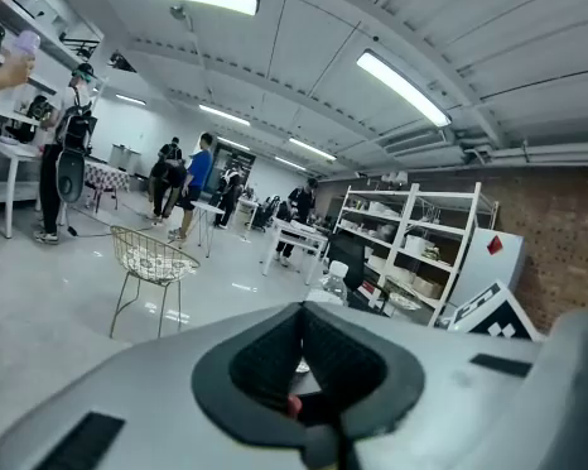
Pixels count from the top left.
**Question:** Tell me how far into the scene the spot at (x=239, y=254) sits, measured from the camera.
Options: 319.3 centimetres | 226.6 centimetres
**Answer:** 319.3 centimetres

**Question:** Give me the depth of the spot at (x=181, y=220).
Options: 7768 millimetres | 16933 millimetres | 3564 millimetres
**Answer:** 3564 millimetres

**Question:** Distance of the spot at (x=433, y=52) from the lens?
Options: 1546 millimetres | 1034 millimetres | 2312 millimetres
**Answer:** 1034 millimetres

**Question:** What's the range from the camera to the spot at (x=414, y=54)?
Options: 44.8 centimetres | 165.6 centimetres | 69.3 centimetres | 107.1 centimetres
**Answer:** 107.1 centimetres

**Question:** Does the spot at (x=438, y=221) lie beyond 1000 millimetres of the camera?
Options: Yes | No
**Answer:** Yes

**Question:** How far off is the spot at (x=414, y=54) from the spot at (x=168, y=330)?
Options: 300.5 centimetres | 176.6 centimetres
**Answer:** 300.5 centimetres

